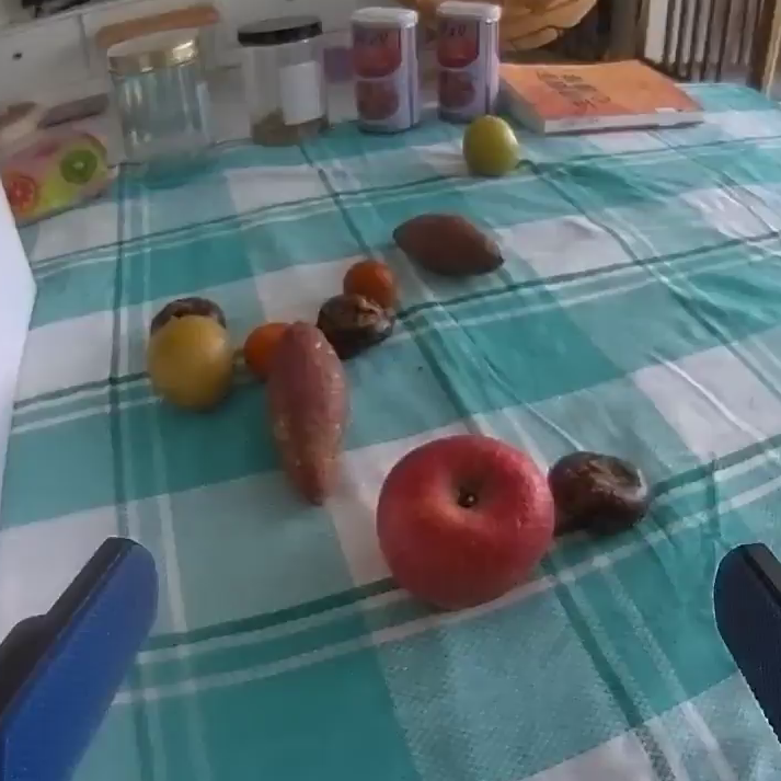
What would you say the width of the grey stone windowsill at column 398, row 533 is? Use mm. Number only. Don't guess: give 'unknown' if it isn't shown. unknown
Find a yellow round fruit. Give the pixel, then the depth in mm. Don't guess: give 'unknown' if it isn't shown. column 191, row 360, 328 mm
Find a long sweet potato and give the pixel. Don't guess: give 'unknown' if it isn't shown. column 307, row 422
Point to the red apple, then give the depth in mm. Don't guess: give 'unknown' if it isn't shown. column 464, row 520, 235 mm
At which pixel can you see the orange book, and how far away, in mm? Don't guess: give 'unknown' if it isn't shown. column 594, row 98, 671 mm
